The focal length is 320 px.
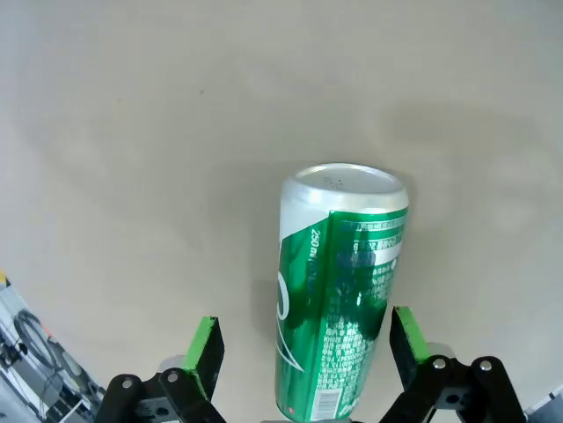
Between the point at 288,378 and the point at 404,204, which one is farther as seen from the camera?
the point at 288,378

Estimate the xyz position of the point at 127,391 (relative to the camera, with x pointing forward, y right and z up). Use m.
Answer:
(0.097, -0.057, -0.065)

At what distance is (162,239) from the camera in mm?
204

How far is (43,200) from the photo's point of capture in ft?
0.762

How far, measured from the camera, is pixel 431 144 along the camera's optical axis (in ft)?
0.465

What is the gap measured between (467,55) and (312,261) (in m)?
0.123

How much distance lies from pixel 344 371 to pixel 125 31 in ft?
0.747

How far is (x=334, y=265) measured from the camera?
0.112 m

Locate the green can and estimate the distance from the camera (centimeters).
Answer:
[343, 300], 11.6 centimeters

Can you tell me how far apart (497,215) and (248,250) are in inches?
5.70

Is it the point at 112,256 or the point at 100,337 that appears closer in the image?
the point at 112,256

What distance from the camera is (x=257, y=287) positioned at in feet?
0.646

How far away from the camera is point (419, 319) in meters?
0.176

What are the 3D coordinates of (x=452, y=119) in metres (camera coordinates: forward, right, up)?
(0.135, 0.084, 0.049)

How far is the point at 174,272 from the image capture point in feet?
0.694

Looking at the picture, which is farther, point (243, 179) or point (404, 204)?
point (243, 179)

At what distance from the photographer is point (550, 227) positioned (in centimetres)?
13.5

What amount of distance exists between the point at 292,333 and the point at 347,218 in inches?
2.16
